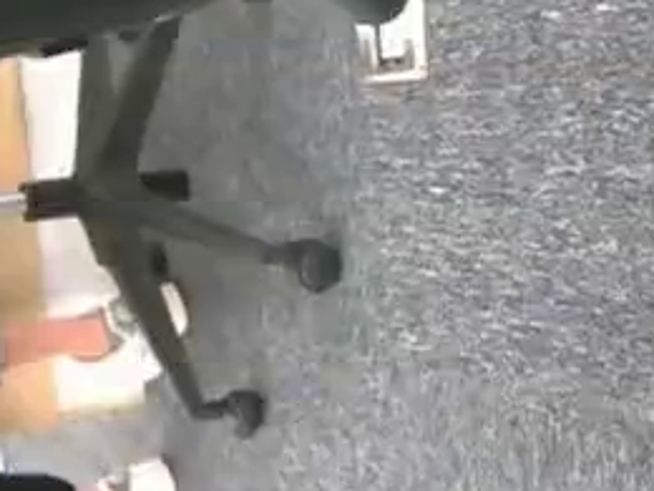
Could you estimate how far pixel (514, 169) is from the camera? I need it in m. The camera is 0.89 m from pixel (514, 169).
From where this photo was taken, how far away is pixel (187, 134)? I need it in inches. The depth is 53 in.
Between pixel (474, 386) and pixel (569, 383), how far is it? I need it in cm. Best guess: 12 cm.
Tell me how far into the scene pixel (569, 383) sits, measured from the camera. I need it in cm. Depth: 86 cm.
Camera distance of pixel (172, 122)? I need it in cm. About 137 cm.
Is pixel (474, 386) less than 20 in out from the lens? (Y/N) N
